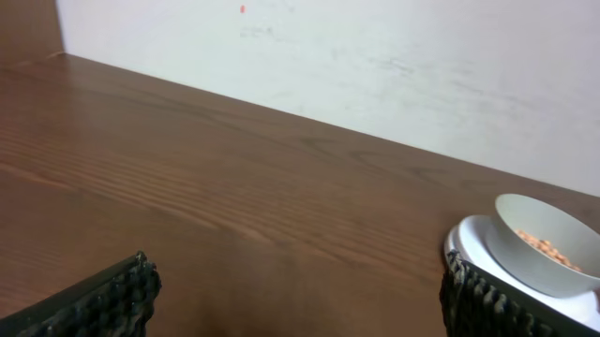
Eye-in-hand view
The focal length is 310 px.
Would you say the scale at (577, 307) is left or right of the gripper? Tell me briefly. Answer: Measured against the claw, the scale at (577, 307) lies right.
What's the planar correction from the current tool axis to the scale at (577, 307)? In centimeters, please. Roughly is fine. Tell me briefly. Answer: It's 27 centimeters right and 18 centimeters down.
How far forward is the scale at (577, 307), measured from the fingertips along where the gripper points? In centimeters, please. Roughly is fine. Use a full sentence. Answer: Counting only the direction the gripper points, the scale at (577, 307) is ahead of the jaw tips by 13 centimeters.
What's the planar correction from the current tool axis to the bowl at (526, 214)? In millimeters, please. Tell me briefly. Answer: It's 270 millimeters right and 137 millimeters down.
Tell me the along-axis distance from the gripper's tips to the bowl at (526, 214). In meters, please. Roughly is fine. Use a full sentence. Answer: To be level with the bowl at (526, 214), the gripper must still advance 0.23 meters.
